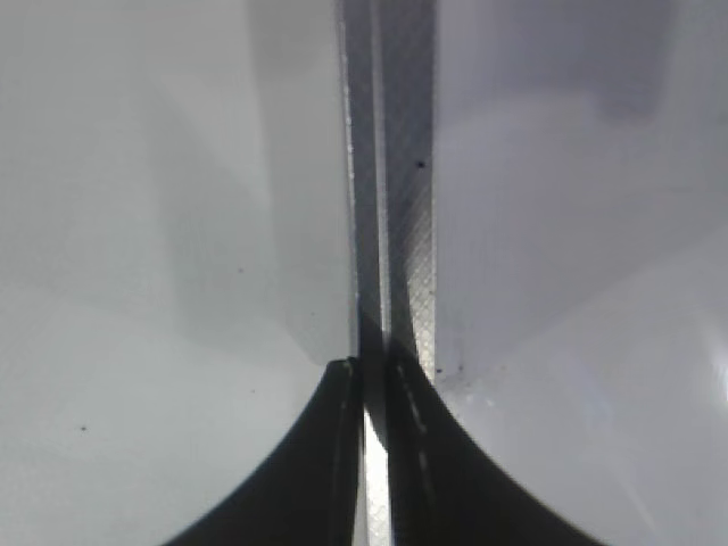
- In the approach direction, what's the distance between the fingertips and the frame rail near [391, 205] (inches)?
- 0.5 inches
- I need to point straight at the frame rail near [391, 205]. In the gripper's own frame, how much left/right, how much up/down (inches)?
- right: 0.1 inches; up: 1.6 inches
